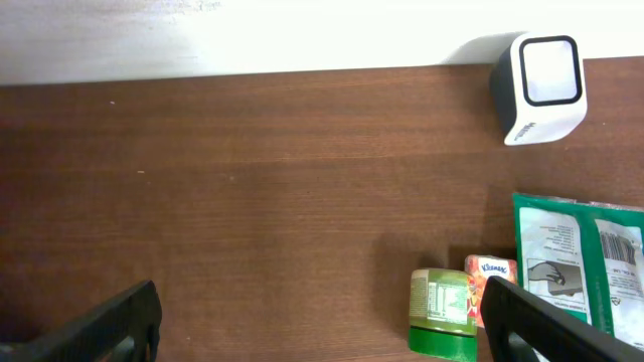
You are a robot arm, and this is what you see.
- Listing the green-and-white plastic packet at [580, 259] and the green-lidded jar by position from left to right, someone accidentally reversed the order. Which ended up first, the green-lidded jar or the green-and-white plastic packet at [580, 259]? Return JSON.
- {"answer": "the green-and-white plastic packet"}
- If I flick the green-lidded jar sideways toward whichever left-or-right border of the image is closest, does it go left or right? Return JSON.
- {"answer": "right"}
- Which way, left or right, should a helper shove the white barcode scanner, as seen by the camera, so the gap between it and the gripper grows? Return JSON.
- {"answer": "right"}
